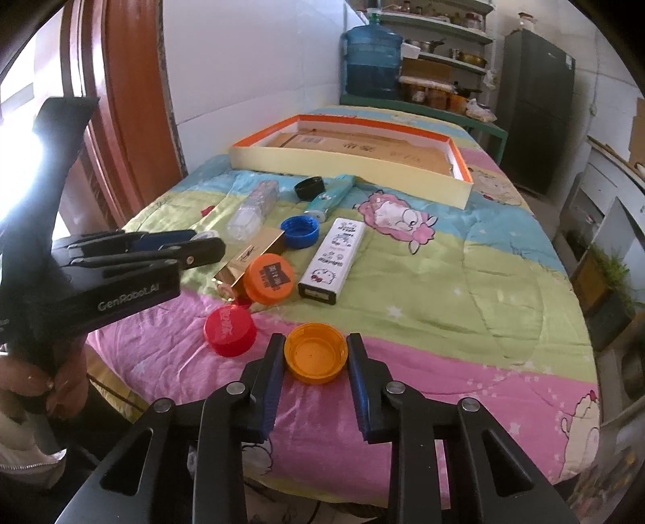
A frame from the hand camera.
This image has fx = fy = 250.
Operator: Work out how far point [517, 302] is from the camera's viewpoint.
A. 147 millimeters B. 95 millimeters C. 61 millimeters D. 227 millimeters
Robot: A.
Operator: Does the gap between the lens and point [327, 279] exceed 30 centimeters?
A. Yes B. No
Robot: B.
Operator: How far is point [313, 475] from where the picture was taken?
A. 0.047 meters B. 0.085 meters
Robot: B.
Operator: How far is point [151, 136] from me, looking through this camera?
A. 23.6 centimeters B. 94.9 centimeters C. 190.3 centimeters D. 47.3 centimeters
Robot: A.
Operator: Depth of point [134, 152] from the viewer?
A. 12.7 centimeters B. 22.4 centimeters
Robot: B.
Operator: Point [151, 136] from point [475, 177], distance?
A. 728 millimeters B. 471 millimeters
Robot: B.
